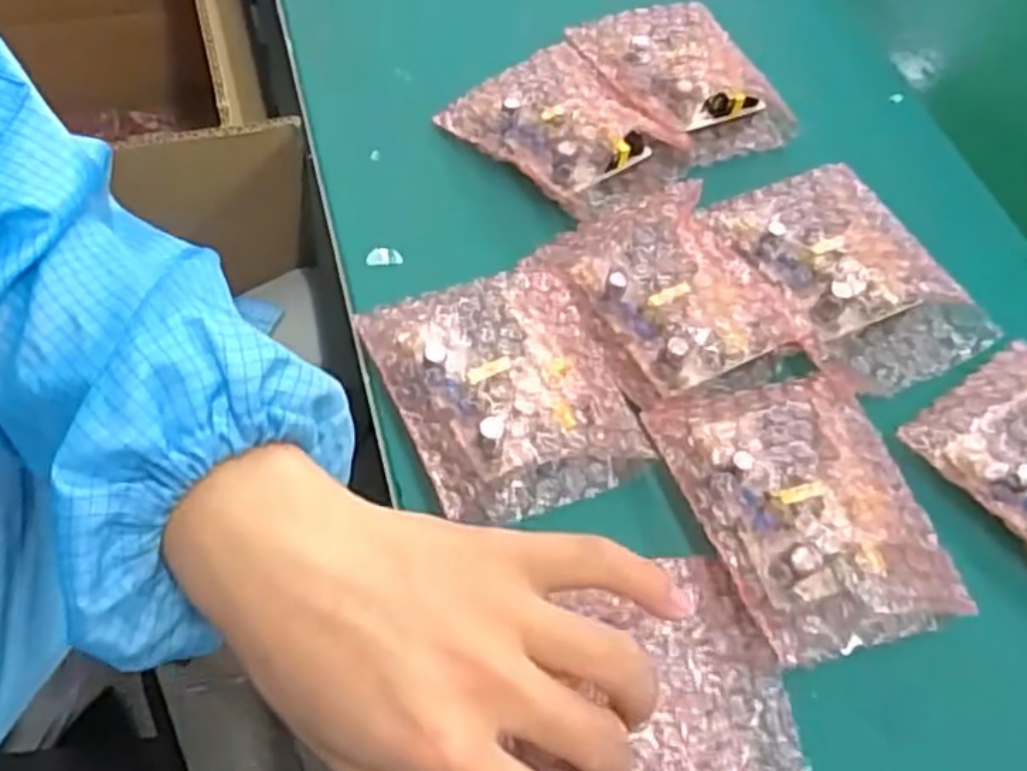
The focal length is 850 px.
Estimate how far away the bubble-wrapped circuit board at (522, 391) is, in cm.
36.2
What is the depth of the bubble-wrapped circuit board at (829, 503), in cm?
33.5
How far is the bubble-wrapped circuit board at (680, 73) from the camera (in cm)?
47.3
